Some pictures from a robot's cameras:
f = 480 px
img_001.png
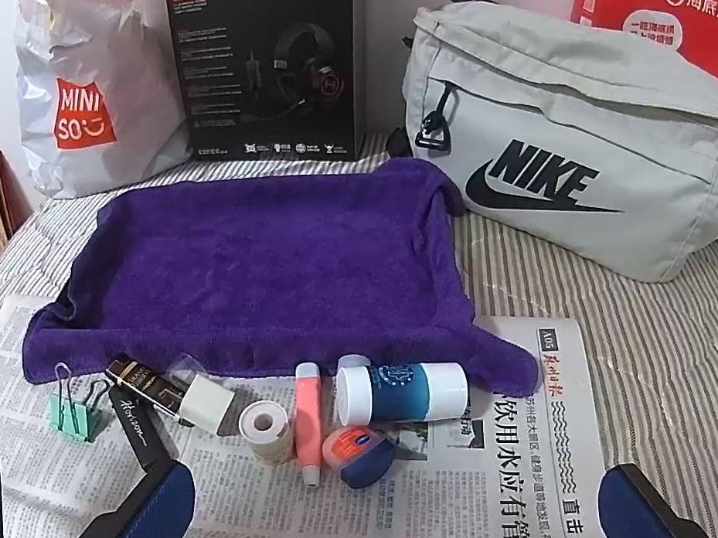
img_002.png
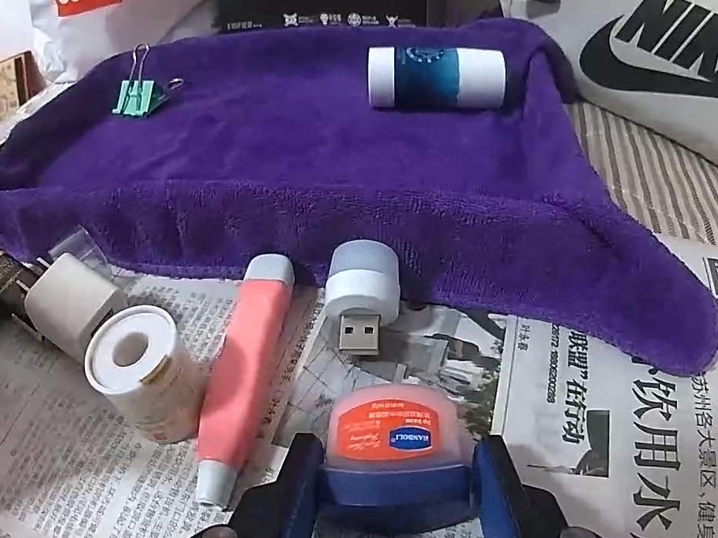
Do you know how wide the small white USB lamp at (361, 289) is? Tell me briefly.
2.3 cm or so.
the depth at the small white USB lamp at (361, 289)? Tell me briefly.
13.9 cm.
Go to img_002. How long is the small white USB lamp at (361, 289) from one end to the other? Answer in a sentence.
I'd guess 3.6 cm.
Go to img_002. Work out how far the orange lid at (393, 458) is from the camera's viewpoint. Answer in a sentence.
Its depth is about 10.6 cm.
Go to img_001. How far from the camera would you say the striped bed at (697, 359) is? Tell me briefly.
34.2 cm or so.
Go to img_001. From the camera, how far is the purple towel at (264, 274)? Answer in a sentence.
Its depth is about 39.2 cm.
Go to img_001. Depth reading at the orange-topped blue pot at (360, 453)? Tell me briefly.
About 26.6 cm from the camera.
